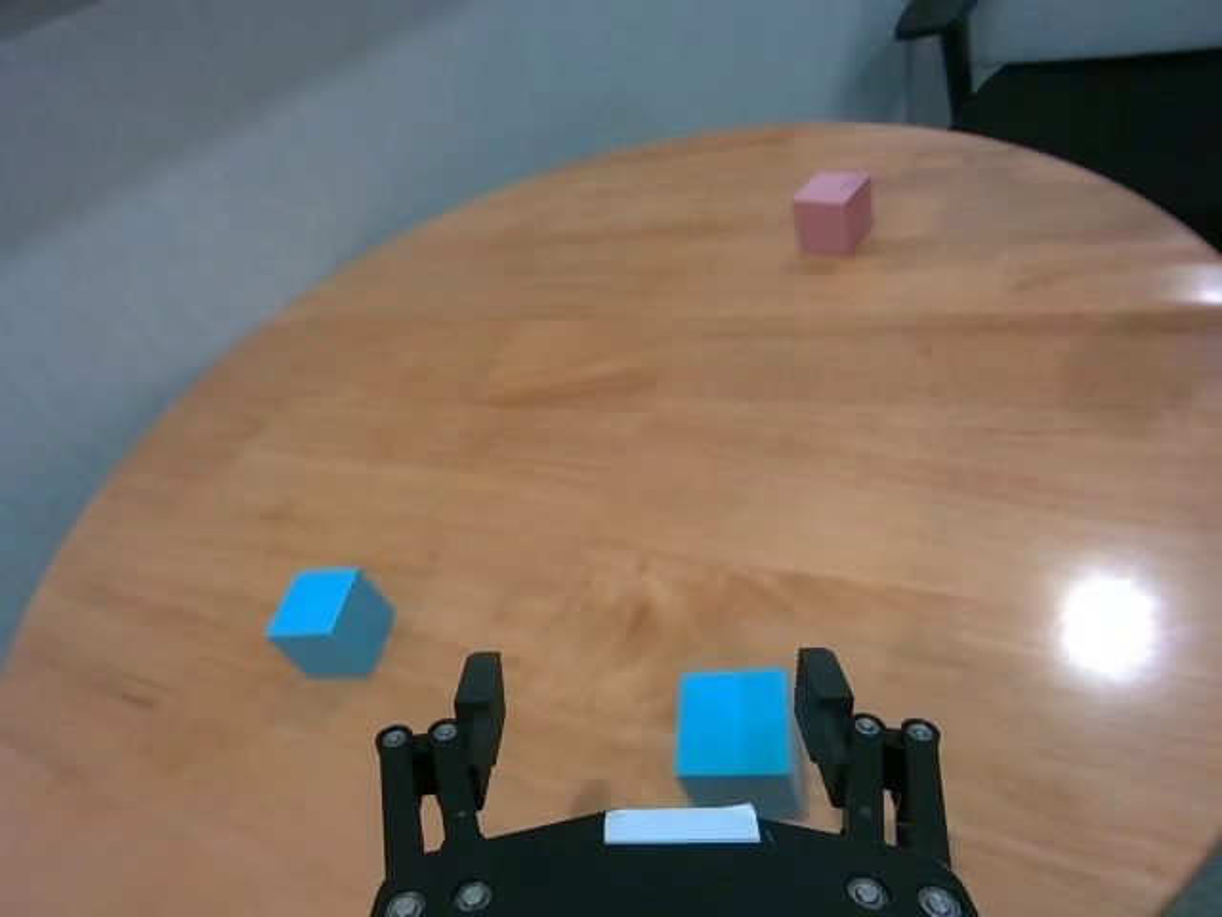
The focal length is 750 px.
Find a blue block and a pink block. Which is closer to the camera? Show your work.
Blue block: pixel (333, 621), depth ≈ 27.0 cm
Pink block: pixel (833, 205), depth ≈ 37.5 cm
Compare the depths: 27.0 < 37.5
Closer to the camera: blue block
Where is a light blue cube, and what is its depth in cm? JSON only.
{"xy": [736, 746], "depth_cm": 19.3}
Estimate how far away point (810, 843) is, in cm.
10.2
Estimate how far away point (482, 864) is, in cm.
10.1
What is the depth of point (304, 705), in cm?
28.7
